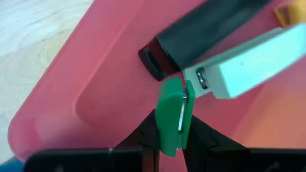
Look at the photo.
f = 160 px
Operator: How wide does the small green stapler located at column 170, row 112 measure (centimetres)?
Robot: roughly 1.7 centimetres
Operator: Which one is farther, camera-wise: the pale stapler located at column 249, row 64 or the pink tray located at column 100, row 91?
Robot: The more distant is the pink tray.
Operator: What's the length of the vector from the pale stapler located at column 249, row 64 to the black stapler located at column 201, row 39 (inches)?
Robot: Roughly 1.6 inches.
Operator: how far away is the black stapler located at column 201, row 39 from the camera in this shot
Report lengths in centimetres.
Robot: Approximately 10.7 centimetres.
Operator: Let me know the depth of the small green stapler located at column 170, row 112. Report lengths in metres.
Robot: Somewhere near 0.073 metres.
